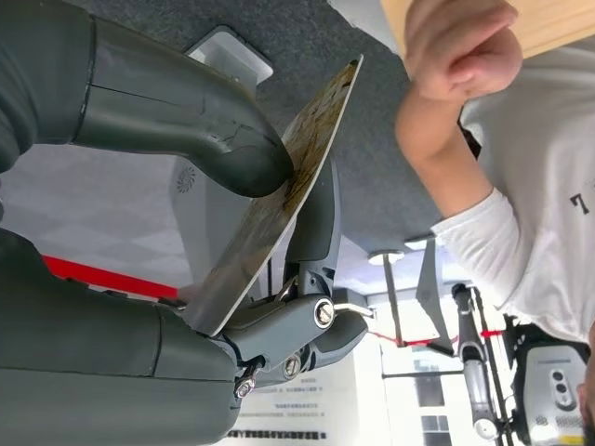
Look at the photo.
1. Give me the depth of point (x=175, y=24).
Around 1.37 m.
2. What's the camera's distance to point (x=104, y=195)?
Around 2.52 m.
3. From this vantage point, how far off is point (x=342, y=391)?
Around 5.03 m.
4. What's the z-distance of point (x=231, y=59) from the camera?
Around 1.46 m.
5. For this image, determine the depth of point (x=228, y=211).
Around 1.26 m.
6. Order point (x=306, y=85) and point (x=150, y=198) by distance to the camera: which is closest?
Point (x=306, y=85).
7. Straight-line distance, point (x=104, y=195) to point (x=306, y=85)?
Around 1.57 m.
